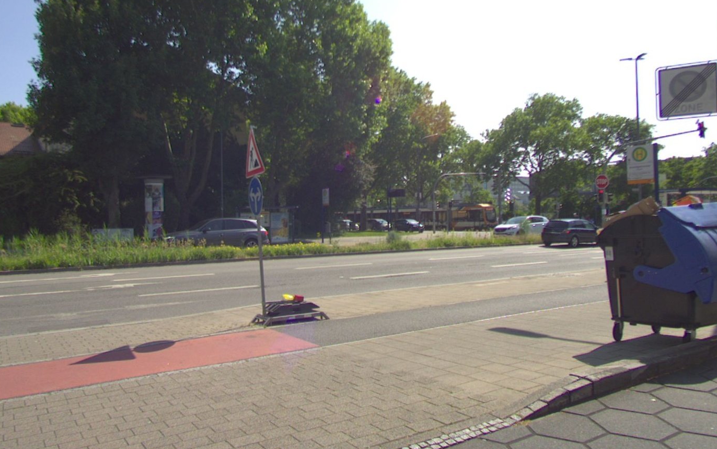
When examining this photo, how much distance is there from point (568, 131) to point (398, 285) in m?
66.5

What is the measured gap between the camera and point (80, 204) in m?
34.5

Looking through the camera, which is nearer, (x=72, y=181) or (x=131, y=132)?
(x=131, y=132)

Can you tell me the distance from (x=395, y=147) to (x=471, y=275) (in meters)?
48.3

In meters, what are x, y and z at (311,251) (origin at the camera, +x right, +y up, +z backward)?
(-1.99, -1.08, -21.62)

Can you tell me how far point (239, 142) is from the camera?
4458 cm

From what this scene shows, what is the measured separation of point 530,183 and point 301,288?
7069cm

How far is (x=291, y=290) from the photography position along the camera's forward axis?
39.3 feet

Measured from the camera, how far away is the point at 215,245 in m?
20.1

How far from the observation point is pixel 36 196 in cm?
3290

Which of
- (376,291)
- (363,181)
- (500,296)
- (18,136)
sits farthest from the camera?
(18,136)

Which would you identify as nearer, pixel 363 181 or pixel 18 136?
pixel 363 181

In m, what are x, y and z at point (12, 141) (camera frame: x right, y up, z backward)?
(-39.64, 9.23, -56.04)

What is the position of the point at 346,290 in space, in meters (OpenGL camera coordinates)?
(-0.29, -1.42, -11.58)

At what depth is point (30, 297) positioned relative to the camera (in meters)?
10.7

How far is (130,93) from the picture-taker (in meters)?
28.1

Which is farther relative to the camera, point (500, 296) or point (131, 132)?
point (131, 132)

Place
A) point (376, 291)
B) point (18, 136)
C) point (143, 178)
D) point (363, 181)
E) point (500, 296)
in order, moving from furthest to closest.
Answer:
point (18, 136), point (363, 181), point (143, 178), point (376, 291), point (500, 296)

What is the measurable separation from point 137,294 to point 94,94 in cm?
2058

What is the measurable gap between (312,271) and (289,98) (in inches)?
825

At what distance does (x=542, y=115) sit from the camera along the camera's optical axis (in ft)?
252

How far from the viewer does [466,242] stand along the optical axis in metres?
27.0

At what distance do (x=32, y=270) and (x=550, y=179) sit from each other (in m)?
68.9
